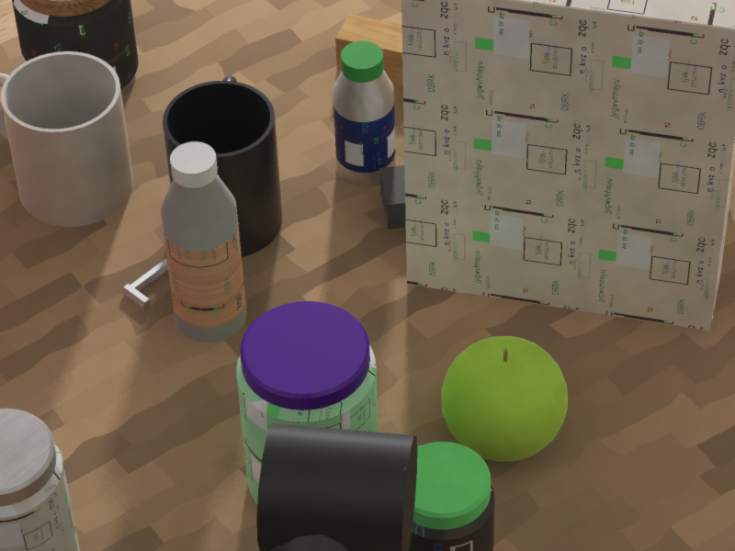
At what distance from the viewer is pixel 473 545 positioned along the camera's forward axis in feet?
4.495

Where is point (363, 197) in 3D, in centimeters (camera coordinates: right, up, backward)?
(-0.3, 5.7, -169.1)

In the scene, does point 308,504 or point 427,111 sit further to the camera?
point 427,111

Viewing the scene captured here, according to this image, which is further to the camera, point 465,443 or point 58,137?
point 58,137

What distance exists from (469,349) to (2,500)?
0.326 meters

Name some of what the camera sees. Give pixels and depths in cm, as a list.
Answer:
- mug (230,129): 166.2 cm
- jar (452,500): 135.1 cm

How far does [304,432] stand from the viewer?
3.669 feet

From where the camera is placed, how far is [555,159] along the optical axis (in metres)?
1.508

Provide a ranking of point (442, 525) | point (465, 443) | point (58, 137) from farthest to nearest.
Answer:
1. point (58, 137)
2. point (465, 443)
3. point (442, 525)

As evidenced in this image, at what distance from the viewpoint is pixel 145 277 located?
64.24 inches

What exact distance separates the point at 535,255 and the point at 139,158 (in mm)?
330

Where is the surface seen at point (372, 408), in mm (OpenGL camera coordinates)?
(3, -83, -1436)

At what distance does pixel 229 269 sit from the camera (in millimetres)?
1556

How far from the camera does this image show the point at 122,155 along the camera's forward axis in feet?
5.465

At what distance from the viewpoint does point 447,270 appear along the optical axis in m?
1.610

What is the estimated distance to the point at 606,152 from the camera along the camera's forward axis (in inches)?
58.80

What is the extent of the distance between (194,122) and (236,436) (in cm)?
24.5

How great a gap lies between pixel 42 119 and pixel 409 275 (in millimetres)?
303
